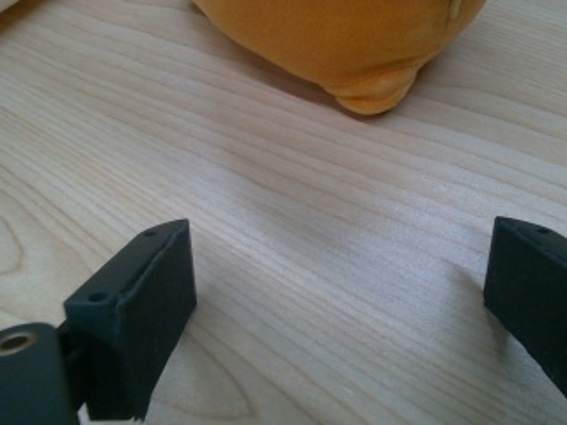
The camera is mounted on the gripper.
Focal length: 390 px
Operator: Which one's nearer, point (9, 41) or the orange plush toy @ (348, 41)?
Robot: the orange plush toy @ (348, 41)
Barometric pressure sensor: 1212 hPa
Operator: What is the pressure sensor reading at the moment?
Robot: The pressure sensor reads 1212 hPa.
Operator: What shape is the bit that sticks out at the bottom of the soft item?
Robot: A small rounded nub.
Operator: What distance separates point (116, 404) from the camera? (Unit: millimetres)
Robot: 63 millimeters
Operator: Need to know the nearer one: point (4, 229) or point (218, 85).
Robot: point (4, 229)
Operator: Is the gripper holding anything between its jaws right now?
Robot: No, the space between the jaws is empty.
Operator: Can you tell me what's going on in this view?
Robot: Two dark gripper jaws reach in from the lower left and right over a pale wood-grain surface. Beyond them, at the top, sits part of a soft orange item that looks like a plush toy, with the rest of it cut off by the edge of the photo.
